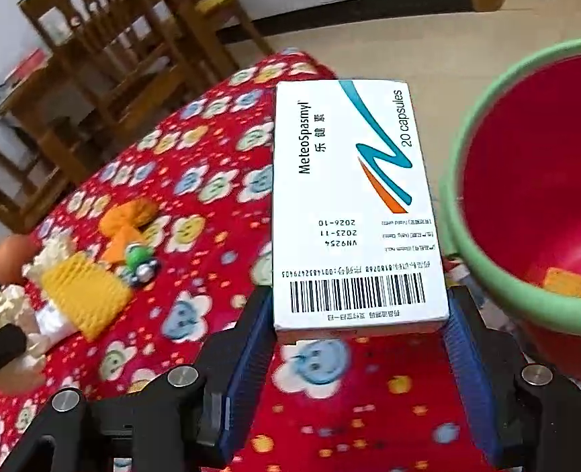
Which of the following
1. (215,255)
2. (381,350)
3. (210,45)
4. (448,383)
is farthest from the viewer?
(210,45)

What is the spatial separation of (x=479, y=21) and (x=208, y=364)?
5.473 feet

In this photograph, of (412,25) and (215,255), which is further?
(412,25)

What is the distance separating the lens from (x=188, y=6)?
138.4 cm

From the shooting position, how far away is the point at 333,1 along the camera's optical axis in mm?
1807

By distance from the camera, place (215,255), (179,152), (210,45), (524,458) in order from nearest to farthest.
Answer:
1. (524,458)
2. (215,255)
3. (179,152)
4. (210,45)

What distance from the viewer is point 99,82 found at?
1.187 meters

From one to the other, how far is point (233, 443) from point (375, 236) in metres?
0.069

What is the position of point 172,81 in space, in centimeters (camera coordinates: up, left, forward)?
(52.3, 43.1, 135.0)

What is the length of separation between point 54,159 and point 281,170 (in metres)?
1.363

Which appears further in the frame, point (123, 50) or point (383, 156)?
point (123, 50)

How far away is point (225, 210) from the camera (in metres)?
0.318

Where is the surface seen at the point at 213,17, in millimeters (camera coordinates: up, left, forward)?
(914, 361, 1591)

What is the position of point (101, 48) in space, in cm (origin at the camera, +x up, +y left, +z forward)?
(56.4, 62.8, 112.8)

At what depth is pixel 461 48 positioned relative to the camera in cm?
128.1

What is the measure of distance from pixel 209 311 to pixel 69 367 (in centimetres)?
16.1

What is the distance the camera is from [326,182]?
0.124 m

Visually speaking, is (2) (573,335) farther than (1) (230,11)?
No

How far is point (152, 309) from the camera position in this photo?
0.292 metres

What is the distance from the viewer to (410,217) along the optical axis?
4.65 inches

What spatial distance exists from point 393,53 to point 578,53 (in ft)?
4.450

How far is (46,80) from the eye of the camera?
3.588 ft

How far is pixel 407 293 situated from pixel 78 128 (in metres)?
1.748
